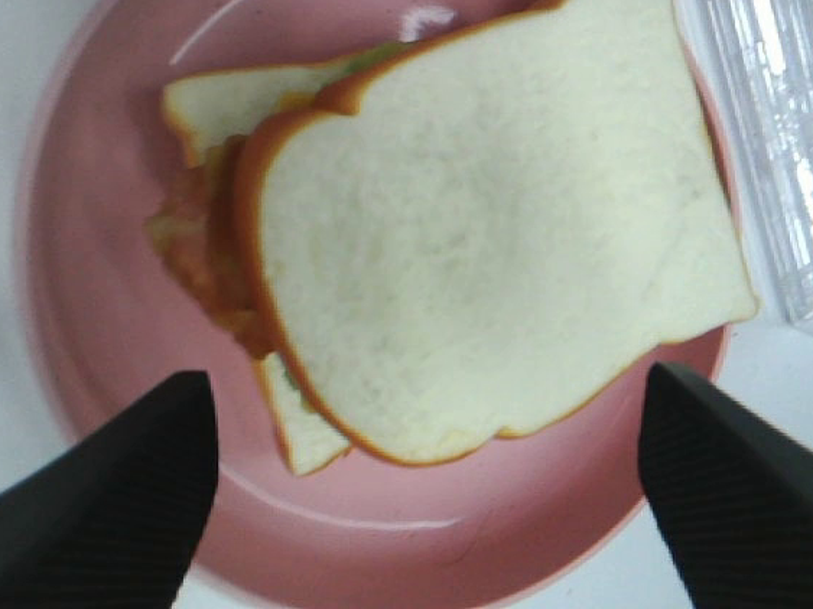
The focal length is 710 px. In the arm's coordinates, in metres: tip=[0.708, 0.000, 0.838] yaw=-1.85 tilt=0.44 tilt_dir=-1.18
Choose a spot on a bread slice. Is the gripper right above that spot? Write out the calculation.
Bread slice: pixel (470, 247)
Spot straight below the gripper: (353, 350)
Offset right in the picture: about 0.029 m
Offset up in the picture: about 0.023 m
Picture right, in the arm's axes = (cos(yaw), sin(yaw)) = (cos(-1.85), sin(-1.85)) = (-0.276, -0.961)
Picture up, in the arm's axes = (-sin(yaw), cos(yaw)) = (0.961, -0.276)
Move = offset right * picture right + offset up * picture up = 0.029 * (-0.276, -0.961) + 0.023 * (0.961, -0.276) = (0.014, -0.034) m
New position = tip + move = (0.708, 0.000) + (0.014, -0.034) = (0.722, -0.034) m
Length of the move = sqrt(0.014^2 + (-0.034)^2) = 0.037 m
Lined up (within 0.02 m)? 0.037 >= 0.02, so no
